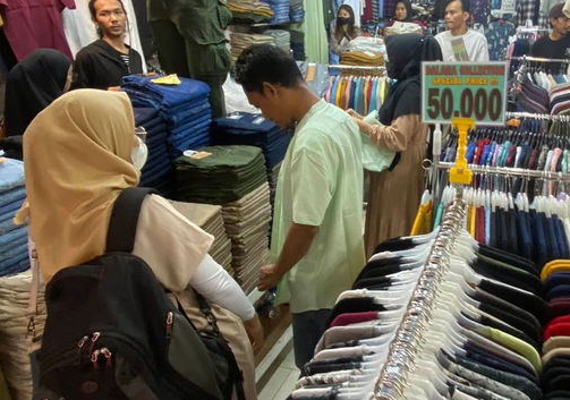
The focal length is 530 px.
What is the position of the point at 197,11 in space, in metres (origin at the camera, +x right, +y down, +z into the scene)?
(-0.50, -1.14, 3.29)

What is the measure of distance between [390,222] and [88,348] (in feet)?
5.97

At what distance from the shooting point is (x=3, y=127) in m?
3.17

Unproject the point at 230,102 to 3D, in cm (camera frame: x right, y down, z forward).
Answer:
(-35, -70, 383)

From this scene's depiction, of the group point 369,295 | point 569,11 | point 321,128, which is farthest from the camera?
point 569,11

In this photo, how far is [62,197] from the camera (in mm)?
1579

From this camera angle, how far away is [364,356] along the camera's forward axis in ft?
3.72

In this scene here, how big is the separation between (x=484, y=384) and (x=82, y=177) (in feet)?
3.93

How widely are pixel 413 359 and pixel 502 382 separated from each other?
205mm

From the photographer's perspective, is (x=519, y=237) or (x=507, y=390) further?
(x=519, y=237)

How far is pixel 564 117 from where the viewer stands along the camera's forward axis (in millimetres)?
2540

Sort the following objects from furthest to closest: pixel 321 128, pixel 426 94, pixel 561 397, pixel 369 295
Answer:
pixel 321 128 > pixel 426 94 > pixel 369 295 > pixel 561 397

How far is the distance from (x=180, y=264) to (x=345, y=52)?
12.0 ft

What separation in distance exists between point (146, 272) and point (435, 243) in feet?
2.53

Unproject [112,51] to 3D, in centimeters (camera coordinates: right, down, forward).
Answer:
(-95, -86, 321)

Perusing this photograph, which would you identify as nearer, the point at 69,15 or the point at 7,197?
the point at 7,197

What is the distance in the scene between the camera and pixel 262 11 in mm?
4858

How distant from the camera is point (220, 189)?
9.28 ft

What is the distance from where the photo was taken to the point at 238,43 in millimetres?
4842

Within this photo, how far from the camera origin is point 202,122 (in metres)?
3.13

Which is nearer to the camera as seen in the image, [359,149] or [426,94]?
[426,94]

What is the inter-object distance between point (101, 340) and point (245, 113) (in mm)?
2264

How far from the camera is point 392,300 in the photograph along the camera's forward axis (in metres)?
1.25
